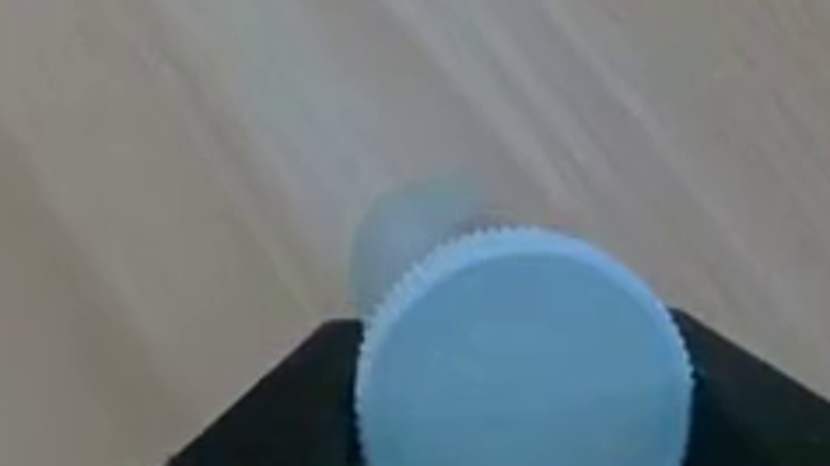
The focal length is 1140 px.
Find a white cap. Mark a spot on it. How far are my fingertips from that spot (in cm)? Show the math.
Where the fingertips would meet: at (500, 369), depth ≈ 10.9 cm
White cap: at (527, 401), depth ≈ 8.6 cm
Ahead = object depth − fingertip depth = 8.6 − 10.9 = -2.3 cm
Right of the fingertips ≈ 0.0 cm
Down from the fingertips ≈ -0.2 cm
Distance = √(ahead² + right² + down²) = √((-2.3)² + 0.0² + (-0.2)²) = 2.3 cm
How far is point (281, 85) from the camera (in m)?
0.180
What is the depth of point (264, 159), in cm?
17.9
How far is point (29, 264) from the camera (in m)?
0.177
